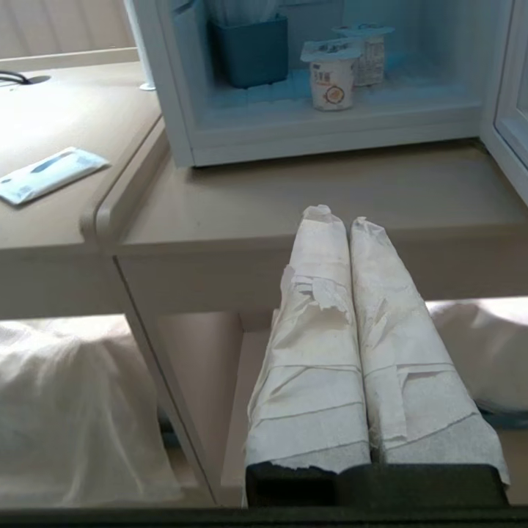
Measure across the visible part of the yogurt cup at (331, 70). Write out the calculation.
Physical span: about 7.3 cm
Endpoints: (331, 40), (331, 110)
Span in pixels = 110 - 40 = 70 px
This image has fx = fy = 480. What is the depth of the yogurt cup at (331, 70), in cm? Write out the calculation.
Depth = focal length * physical span / span in pixels = 480 * 7.3 / 70 = 50.1 cm
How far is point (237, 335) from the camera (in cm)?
96.1
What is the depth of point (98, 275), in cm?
49.3
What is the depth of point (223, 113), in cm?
55.2
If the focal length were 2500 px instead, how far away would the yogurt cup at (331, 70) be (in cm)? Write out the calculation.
Depth = focal length * physical span / span in pixels = 2500 * 7.3 / 70 = 260.7 cm
